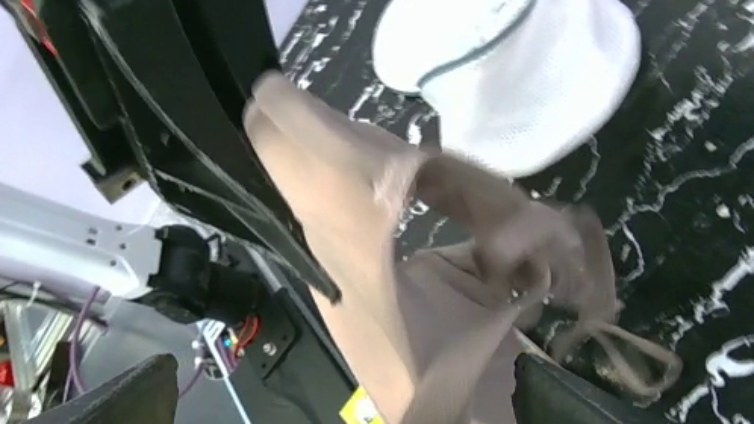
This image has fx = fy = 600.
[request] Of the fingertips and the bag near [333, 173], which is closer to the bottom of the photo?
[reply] the fingertips
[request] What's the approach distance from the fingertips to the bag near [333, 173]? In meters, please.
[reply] 0.050 m
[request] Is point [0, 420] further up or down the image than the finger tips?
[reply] down
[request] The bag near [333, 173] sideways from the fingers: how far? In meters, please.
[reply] 0.002 m left
